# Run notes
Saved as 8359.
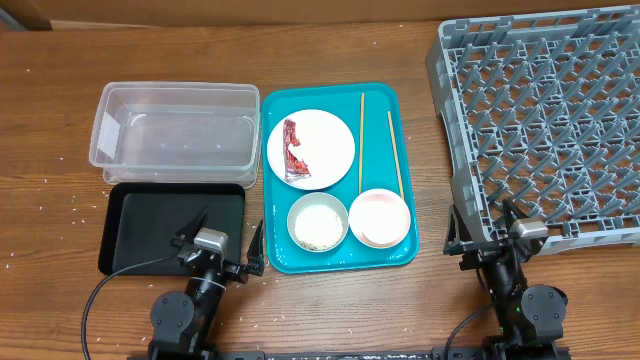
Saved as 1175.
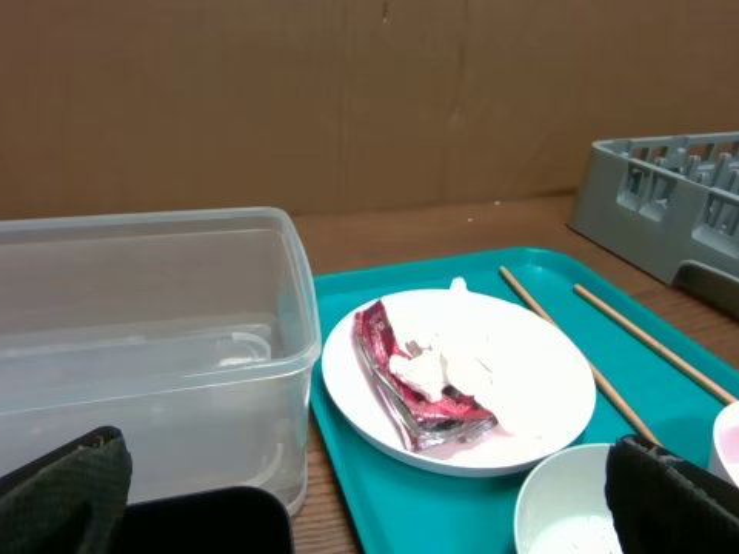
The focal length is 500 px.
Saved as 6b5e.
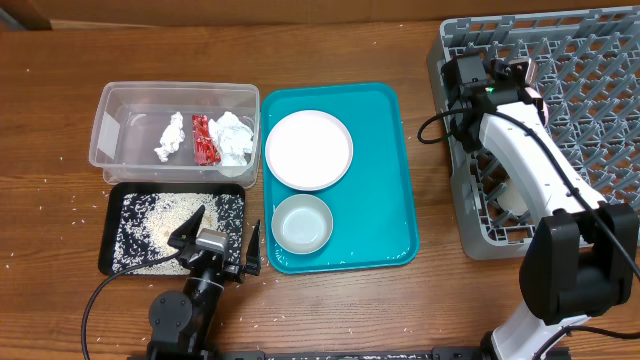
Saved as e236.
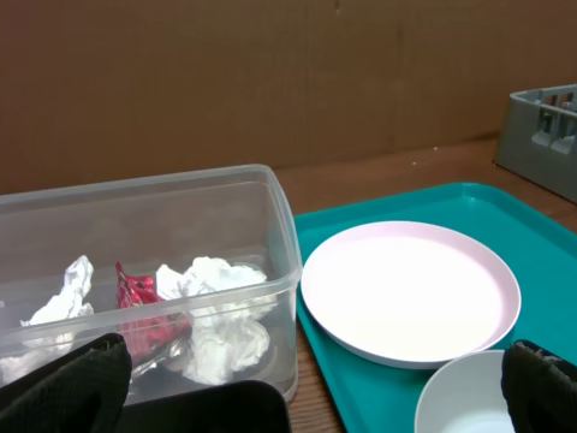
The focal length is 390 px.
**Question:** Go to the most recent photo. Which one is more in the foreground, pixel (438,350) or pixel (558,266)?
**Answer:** pixel (438,350)

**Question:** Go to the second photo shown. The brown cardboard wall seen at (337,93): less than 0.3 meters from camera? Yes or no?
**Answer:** no

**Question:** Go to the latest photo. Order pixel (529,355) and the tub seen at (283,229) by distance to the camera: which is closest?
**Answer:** pixel (529,355)

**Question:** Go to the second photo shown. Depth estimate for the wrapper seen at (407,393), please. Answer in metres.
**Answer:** 0.319 meters

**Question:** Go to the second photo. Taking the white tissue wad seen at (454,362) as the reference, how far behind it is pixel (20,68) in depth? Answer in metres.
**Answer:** 0.142 meters

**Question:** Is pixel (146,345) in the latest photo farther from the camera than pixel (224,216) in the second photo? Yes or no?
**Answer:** no

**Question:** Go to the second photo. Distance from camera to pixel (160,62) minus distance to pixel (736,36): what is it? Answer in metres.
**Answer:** -0.177 meters

